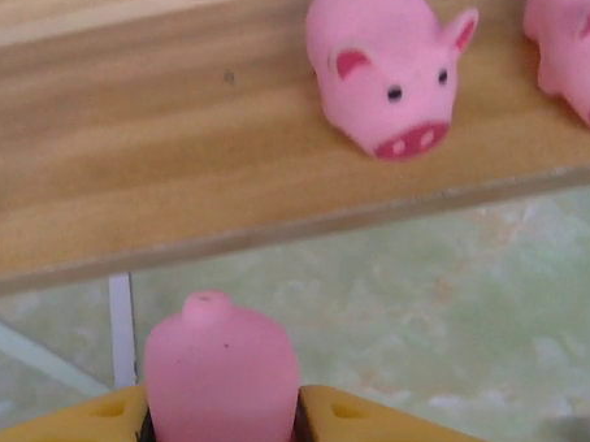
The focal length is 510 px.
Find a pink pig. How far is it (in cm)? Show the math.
Position in the image: (221, 376)
Edge pixels: (151, 413), (294, 410)
Apparent size = √((294 − 151)² + (413 − 410)²) = 143 px
True size ≈ 2.3 cm
Distance = focal length × true size ÷ apparent size = 510 × 2.3 ÷ 143 = 8.2 cm
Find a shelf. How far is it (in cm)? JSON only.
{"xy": [133, 142], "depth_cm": 13.6}
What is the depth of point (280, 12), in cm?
15.2
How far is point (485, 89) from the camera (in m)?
0.131
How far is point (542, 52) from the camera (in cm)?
12.4
